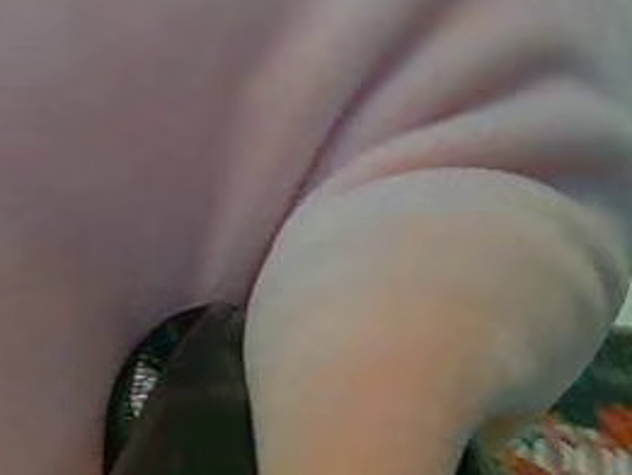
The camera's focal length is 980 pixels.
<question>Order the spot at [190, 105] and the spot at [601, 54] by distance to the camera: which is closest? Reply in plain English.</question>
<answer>The spot at [190, 105] is nearer the lens.</answer>
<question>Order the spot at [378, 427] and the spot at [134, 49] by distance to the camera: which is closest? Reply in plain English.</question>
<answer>The spot at [378, 427] is nearer the lens.</answer>
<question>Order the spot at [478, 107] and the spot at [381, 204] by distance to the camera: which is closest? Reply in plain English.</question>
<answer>The spot at [381, 204] is nearer the lens.</answer>
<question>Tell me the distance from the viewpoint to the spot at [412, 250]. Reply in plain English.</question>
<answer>Its depth is about 8.1 cm.</answer>
